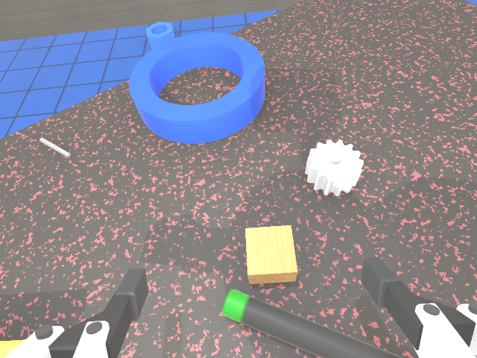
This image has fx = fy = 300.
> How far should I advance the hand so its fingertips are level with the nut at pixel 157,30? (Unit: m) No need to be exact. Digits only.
0.23
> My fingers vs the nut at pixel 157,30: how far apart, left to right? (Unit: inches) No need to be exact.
left by 3
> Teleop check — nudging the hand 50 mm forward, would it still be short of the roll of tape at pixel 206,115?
Yes
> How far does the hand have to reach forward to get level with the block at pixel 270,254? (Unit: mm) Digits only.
28
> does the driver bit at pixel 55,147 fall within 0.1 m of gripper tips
No
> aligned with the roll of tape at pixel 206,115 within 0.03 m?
No
